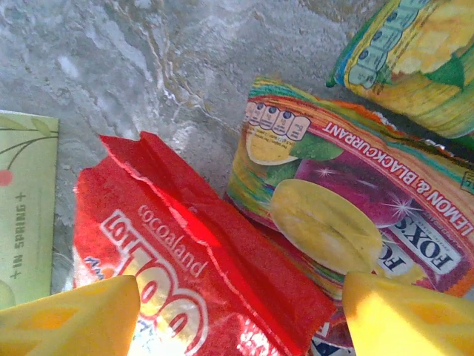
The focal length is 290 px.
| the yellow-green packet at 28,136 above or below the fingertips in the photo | above |
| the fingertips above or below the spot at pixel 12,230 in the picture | below |
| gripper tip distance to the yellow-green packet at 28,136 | 24.4 centimetres |
